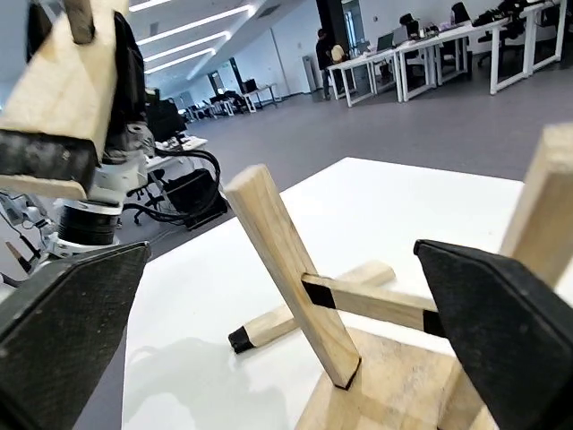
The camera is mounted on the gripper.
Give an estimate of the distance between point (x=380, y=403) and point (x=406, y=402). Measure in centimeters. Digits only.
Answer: 2.1
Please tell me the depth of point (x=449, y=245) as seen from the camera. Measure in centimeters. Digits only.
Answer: 8.4
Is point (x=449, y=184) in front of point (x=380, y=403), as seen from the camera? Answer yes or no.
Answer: No.
